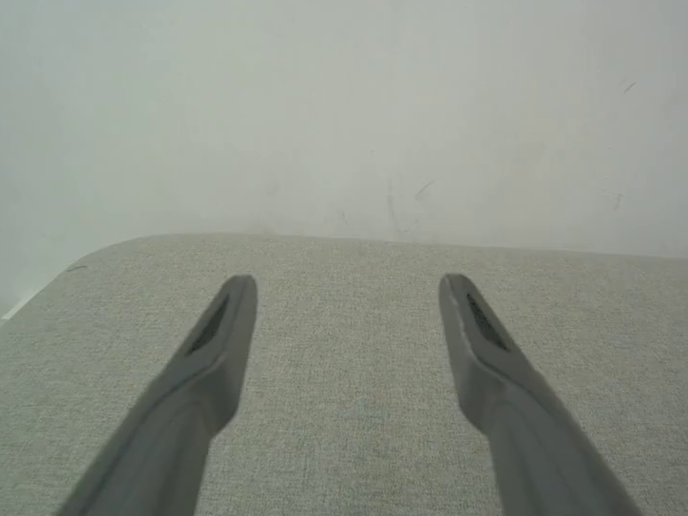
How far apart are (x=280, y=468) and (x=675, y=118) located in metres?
0.52

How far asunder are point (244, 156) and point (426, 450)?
405 mm

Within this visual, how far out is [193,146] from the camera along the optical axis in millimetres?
537

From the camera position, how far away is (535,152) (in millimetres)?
505

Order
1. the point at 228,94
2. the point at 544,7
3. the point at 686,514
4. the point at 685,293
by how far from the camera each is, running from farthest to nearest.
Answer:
the point at 228,94 > the point at 544,7 > the point at 685,293 > the point at 686,514

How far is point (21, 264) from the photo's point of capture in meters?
0.66

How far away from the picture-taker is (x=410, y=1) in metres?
0.43

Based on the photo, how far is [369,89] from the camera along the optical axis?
0.48 m

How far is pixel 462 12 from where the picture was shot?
43.1 centimetres

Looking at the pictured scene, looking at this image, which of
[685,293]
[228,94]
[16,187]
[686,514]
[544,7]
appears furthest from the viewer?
[16,187]

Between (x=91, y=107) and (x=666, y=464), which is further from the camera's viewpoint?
(x=91, y=107)

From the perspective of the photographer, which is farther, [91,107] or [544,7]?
[91,107]

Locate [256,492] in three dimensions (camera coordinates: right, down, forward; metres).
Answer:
(-0.040, 0.105, 0.218)

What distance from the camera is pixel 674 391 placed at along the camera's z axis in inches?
9.67

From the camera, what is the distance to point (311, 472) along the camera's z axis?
0.737 ft

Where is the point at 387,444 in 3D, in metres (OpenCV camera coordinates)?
(0.021, 0.090, 0.233)

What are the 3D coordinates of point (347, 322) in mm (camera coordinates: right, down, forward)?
(2, 43, 315)

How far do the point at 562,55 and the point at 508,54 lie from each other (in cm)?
5.3

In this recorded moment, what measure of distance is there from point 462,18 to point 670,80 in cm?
22.7

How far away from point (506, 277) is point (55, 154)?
0.53 meters

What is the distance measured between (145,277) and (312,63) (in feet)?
0.88

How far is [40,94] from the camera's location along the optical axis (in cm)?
51.3

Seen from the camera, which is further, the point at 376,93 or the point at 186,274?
the point at 376,93
